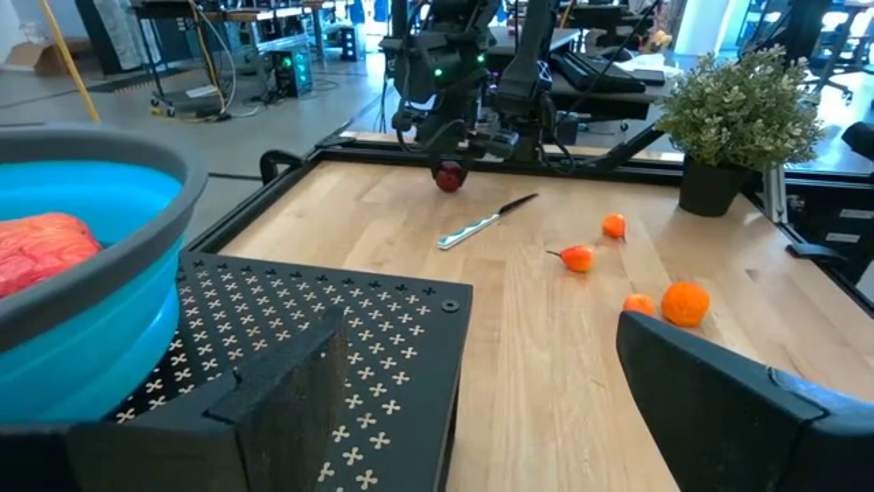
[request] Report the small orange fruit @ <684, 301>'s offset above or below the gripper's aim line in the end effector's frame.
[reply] It's 13.3 centimetres down in the gripper's frame.
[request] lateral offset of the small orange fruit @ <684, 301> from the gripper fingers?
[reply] 22.1 centimetres right, roughly.
